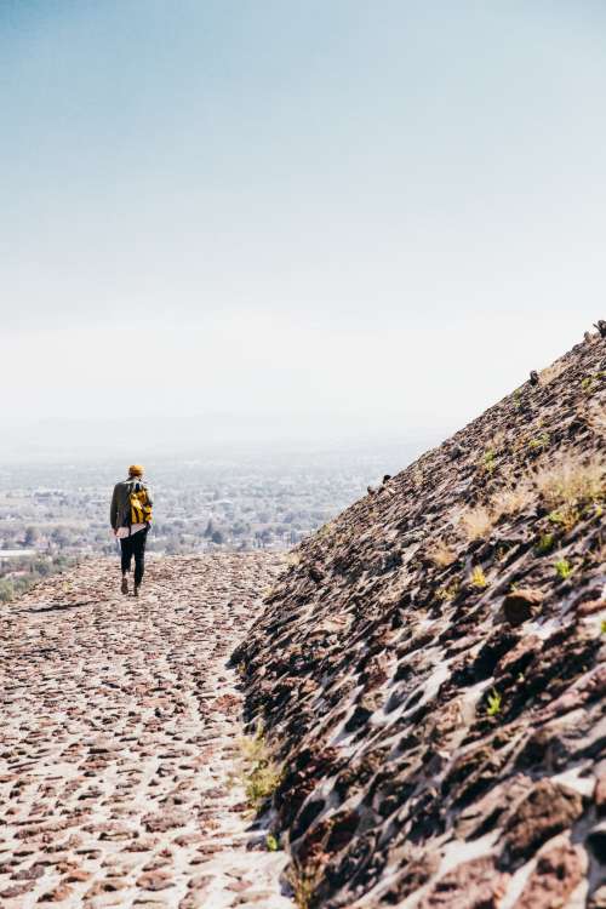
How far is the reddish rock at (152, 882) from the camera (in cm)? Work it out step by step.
Edge pixels: (137, 883), (172, 879)
True size ≈ 28.7 cm
Size in pixels = √((172 − 137)² + (883 − 879)²) = 35 px
Focal length ≈ 730 px
Depth = focal length × true size / size in pixels = 730 × 28.7 / 35 = 598.6 cm
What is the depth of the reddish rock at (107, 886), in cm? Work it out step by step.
Edge pixels: (89, 891), (127, 885)
True size ≈ 31.0 cm
Size in pixels = √((127 − 89)² + (891 − 885)²) = 38 px
Depth = focal length × true size / size in pixels = 730 × 31.0 / 38 = 595.5 cm
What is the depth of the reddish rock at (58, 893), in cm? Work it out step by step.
Edge pixels: (39, 902), (70, 885)
True size ≈ 28.0 cm
Size in pixels = √((70 − 39)² + (902 − 885)²) = 35 px
Depth = focal length × true size / size in pixels = 730 × 28.0 / 35 = 584.0 cm
